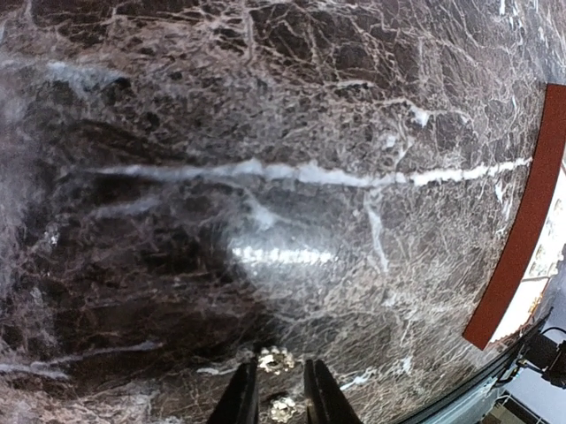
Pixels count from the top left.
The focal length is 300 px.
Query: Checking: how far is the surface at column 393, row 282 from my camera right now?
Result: About 12.6 cm.
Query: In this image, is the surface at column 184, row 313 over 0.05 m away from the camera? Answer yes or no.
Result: Yes.
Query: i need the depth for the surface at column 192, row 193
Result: About 7.6 cm.
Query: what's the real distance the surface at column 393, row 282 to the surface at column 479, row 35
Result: About 12.5 cm.
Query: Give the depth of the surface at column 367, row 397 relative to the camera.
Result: About 16.0 cm.
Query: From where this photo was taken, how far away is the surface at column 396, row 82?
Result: About 9.2 cm.
